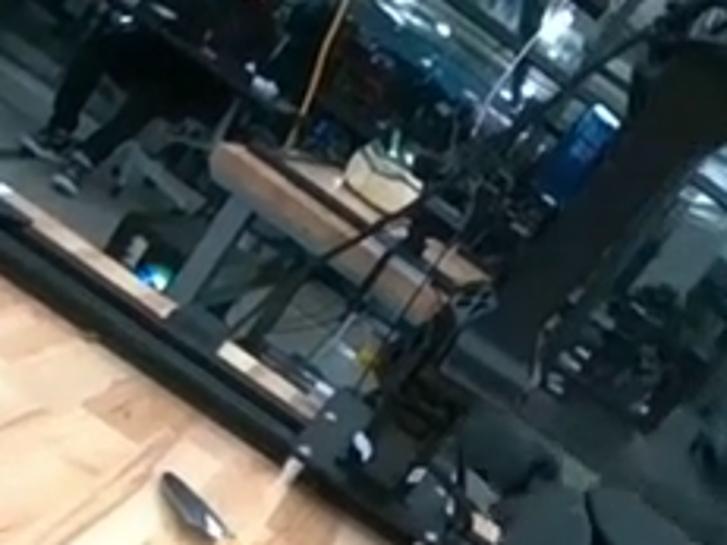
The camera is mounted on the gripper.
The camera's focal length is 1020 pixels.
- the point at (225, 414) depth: 34 in.
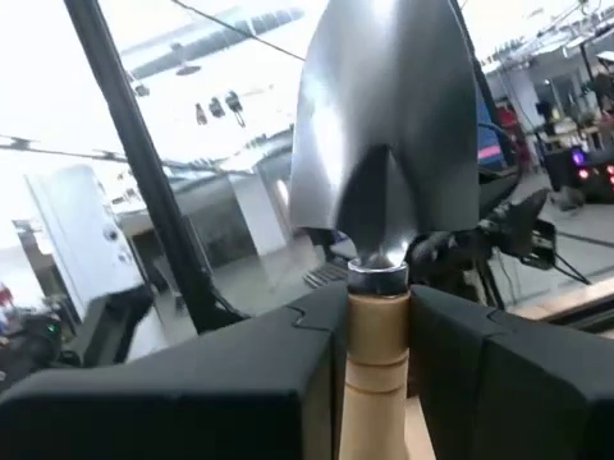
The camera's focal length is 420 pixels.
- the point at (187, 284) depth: 25 in.
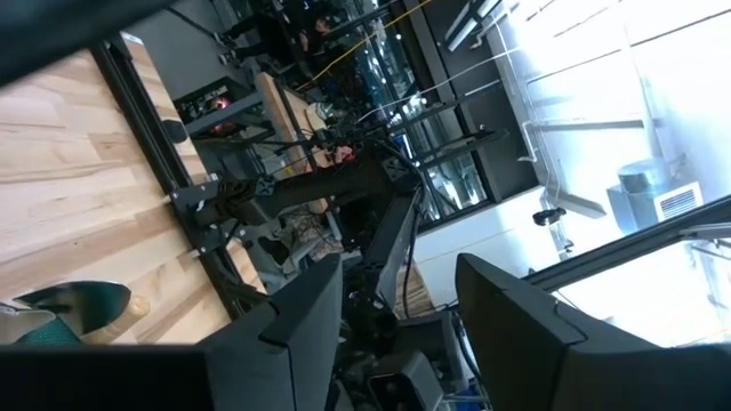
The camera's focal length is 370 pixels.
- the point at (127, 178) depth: 27 in.
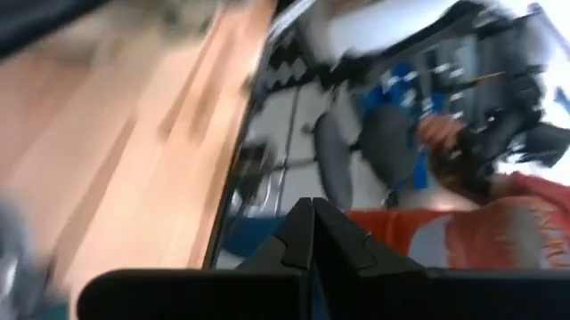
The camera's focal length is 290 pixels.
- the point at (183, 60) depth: 18 in.
